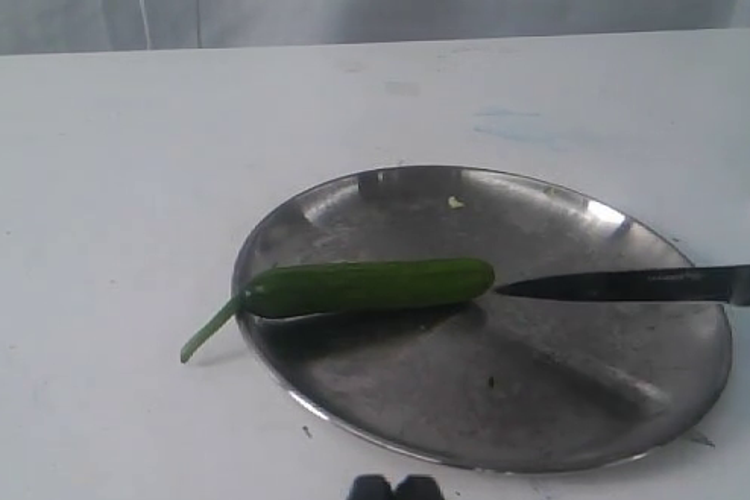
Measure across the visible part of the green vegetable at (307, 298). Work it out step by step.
Actual size ≈ 13.5 cm
Endpoints: (211, 319), (481, 260)
Apparent size = sqrt((481 - 211)^2 + (319 - 260)^2) = 276 px
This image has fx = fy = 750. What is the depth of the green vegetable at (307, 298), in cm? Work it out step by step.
Depth = focal length * actual size / apparent size = 750 * 13.5 / 276 = 36.7 cm
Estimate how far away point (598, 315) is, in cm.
37.9
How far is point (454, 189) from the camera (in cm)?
45.7
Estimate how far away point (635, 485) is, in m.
0.299
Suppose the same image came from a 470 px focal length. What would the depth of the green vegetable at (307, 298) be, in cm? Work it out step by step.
Depth = focal length * actual size / apparent size = 470 * 13.5 / 276 = 23.0 cm
